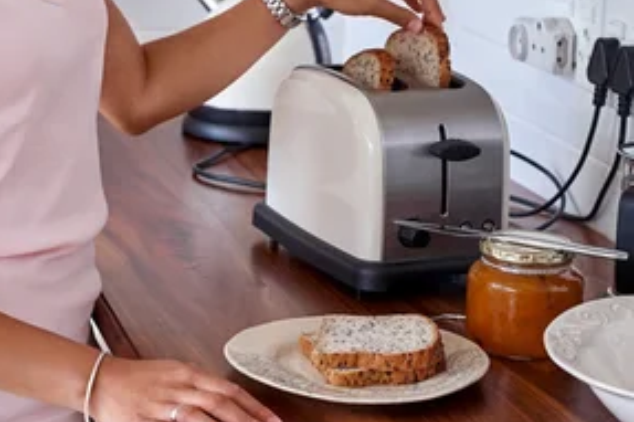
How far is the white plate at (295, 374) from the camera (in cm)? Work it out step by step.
Edges: (224, 344), (483, 378)
True size ≈ 23.9 cm
Apparent size = √((483 − 224)² + (378 − 344)²) = 261 px
Focal length ≈ 1780 px
Distance from the camera = focal length × true size / apparent size = 1780 × 23.9 / 261 = 163.0 cm
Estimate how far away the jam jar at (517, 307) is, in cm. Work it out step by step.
Edges: (521, 245), (521, 361)
True size ≈ 11.1 cm
Apparent size = 361 − 245 = 116 px
Distance from the camera = focal length × true size / apparent size = 1780 × 11.1 / 116 = 170.3 cm
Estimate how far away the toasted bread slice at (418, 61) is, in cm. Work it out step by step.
Edges: (386, 50), (449, 50)
True size ≈ 7.2 cm
Apparent size = 449 − 386 = 63 px
Distance from the camera = focal length × true size / apparent size = 1780 × 7.2 / 63 = 203.4 cm
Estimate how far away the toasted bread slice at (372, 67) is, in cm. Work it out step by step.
Edges: (342, 70), (395, 70)
True size ≈ 5.9 cm
Apparent size = 395 − 342 = 53 px
Distance from the camera = focal length × true size / apparent size = 1780 × 5.9 / 53 = 198.2 cm
